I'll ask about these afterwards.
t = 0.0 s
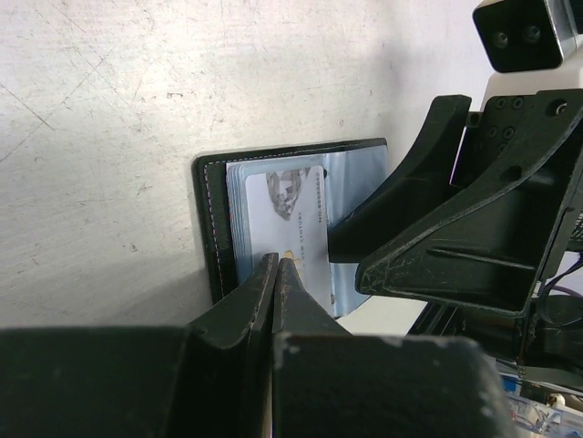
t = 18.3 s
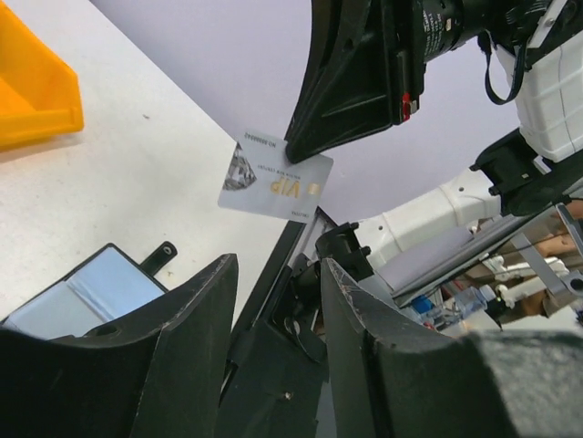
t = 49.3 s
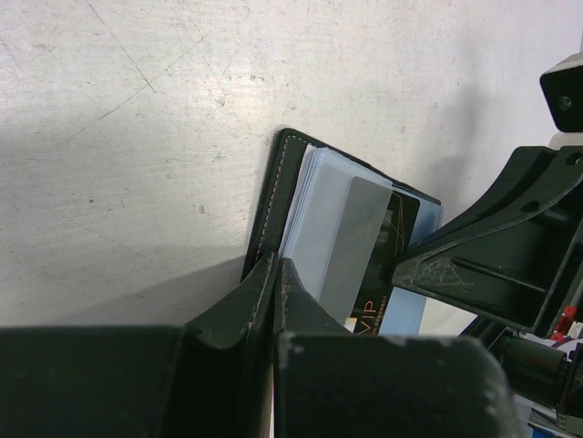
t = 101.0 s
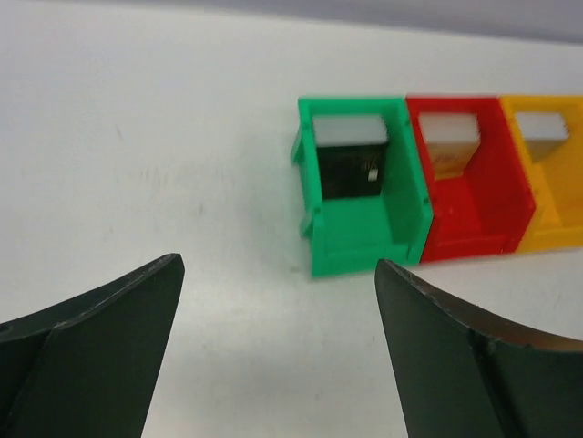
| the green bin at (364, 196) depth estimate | 43.1cm |
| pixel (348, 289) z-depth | 39.8cm |
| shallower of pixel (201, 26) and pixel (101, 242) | pixel (101, 242) |
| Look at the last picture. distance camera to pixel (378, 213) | 42.7cm |
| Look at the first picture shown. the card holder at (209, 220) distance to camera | 13.9cm |
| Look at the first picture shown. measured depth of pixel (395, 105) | 26.5cm |
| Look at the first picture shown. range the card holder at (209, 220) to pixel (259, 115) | 5.4cm |
